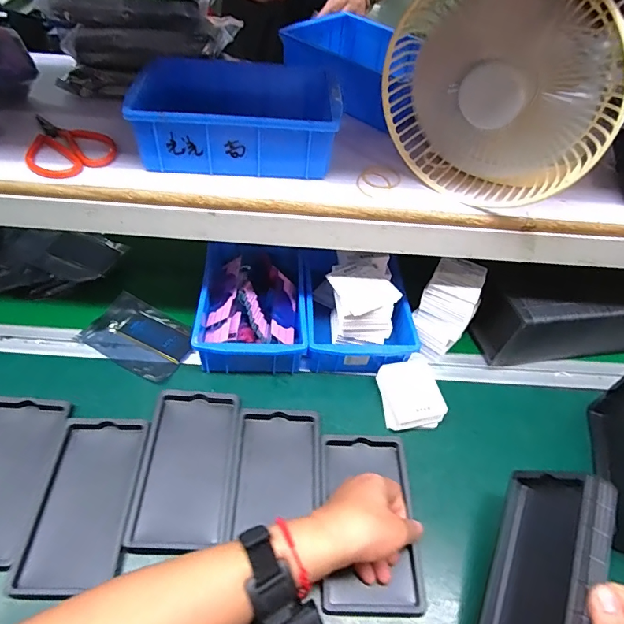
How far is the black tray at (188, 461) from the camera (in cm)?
46.0
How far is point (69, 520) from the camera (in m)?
0.426
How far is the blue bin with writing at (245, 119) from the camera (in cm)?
45.6
